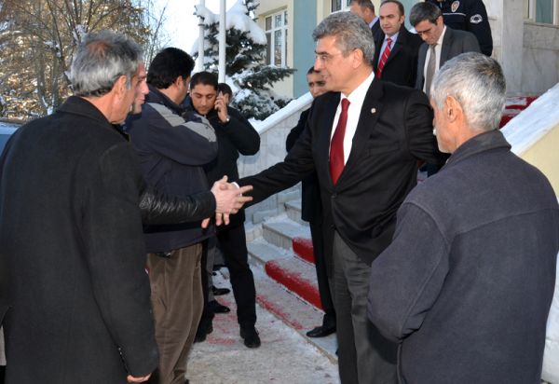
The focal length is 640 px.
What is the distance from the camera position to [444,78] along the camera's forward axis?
6.59 feet

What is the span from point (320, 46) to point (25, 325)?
1934 millimetres

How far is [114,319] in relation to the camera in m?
2.18

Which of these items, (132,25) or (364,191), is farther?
(132,25)

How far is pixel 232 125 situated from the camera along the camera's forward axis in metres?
4.91

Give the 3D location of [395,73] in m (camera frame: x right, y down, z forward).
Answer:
(1.12, -1.15, 6.17)

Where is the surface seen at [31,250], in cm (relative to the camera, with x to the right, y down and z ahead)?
(-85, 20, 218)

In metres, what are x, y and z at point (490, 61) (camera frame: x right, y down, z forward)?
(0.67, -0.42, 2.04)

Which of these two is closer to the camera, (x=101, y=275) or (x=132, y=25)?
(x=101, y=275)

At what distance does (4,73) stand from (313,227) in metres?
28.0

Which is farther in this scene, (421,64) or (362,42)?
(421,64)

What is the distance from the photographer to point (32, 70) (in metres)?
30.0

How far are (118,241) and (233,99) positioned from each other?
9188 millimetres

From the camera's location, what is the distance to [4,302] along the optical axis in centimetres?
228

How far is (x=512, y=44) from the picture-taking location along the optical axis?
925cm

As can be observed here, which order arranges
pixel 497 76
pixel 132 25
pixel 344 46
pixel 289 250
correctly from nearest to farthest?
pixel 497 76 < pixel 344 46 < pixel 289 250 < pixel 132 25

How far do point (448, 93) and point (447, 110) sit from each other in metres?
0.05

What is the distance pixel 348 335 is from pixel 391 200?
80 centimetres

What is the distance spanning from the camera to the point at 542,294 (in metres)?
1.92

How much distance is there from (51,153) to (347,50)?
161 cm

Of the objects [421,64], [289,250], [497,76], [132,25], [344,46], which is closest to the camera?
[497,76]

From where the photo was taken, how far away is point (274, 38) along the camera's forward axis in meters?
20.0

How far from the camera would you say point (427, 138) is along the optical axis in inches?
125
